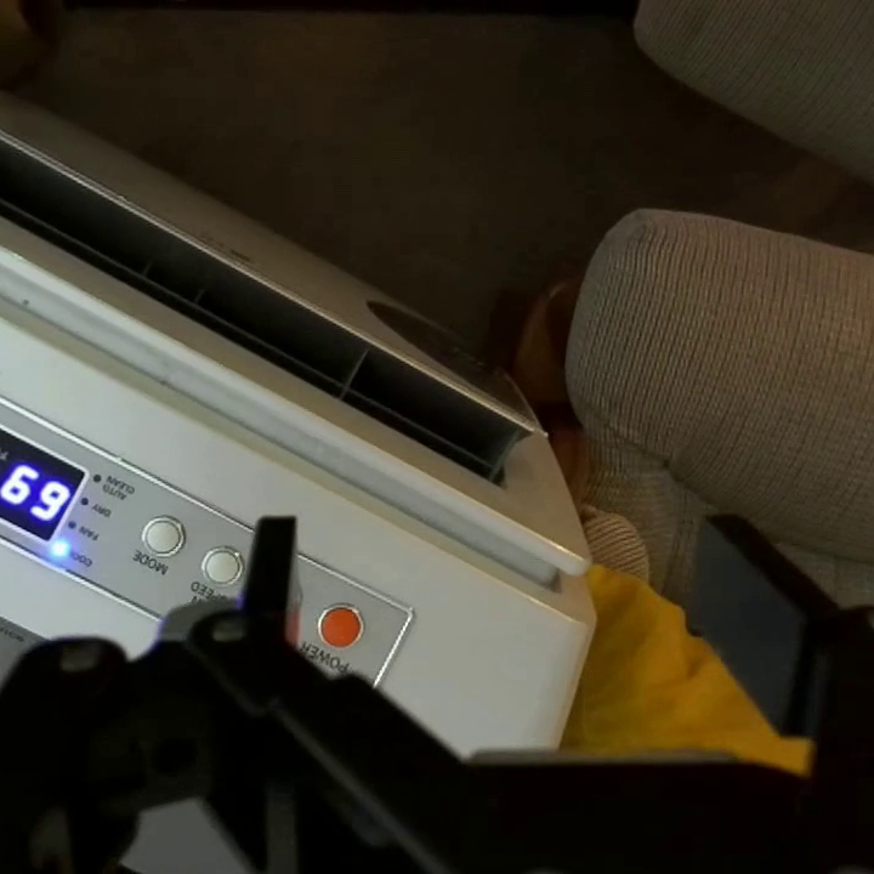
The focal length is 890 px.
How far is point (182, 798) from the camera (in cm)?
11.7
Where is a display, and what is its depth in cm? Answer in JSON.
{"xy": [17, 483], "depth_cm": 33.7}
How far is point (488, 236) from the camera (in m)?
1.055
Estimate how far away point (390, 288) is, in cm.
105.9
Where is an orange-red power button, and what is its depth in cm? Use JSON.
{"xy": [340, 623], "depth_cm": 34.9}
